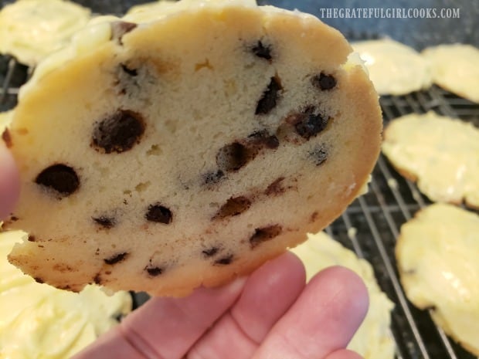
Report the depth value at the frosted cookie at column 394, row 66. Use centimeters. 63.9
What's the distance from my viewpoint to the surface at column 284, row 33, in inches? 12.0
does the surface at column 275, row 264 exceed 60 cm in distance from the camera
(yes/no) No.
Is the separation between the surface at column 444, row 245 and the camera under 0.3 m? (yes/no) No.
